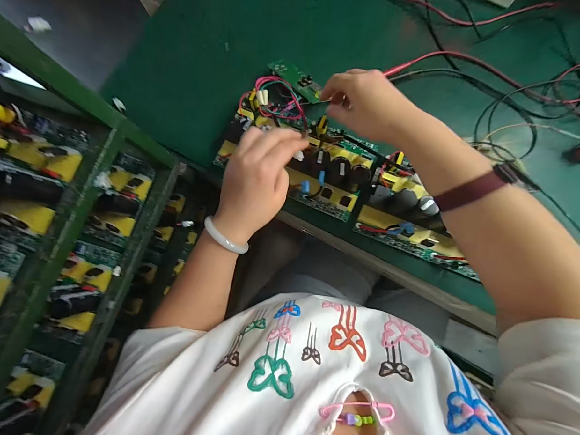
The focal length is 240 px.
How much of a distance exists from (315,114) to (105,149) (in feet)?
0.984

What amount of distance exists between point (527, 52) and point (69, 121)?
0.707 meters

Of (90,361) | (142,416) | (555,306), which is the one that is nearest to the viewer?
(142,416)

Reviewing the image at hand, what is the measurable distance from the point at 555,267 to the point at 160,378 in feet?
1.163

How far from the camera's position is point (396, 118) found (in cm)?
27.0

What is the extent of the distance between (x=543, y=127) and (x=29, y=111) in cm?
70.3

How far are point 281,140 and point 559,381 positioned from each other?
31.7cm

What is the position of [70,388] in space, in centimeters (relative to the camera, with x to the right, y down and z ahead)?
(-30.4, 23.7, 33.9)

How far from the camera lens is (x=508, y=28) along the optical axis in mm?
431

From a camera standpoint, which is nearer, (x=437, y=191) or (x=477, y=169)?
(x=477, y=169)

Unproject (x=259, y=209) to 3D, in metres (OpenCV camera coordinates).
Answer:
(-0.035, -0.009, 0.283)

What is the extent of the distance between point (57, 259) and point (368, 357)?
0.340 metres

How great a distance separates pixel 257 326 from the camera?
273 millimetres

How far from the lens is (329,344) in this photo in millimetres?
249

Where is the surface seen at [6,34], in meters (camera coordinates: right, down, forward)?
(-0.199, -0.129, 0.172)

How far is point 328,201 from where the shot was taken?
1.311ft

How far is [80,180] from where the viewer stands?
0.267 metres

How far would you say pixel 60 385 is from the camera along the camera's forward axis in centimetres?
33.9

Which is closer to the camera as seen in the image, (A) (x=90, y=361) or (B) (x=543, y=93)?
(A) (x=90, y=361)

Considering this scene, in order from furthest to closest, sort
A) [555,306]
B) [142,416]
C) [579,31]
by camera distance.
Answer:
[579,31], [555,306], [142,416]

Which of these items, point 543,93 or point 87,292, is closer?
point 87,292

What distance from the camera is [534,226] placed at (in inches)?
8.77

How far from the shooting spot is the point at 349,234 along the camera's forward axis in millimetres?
404
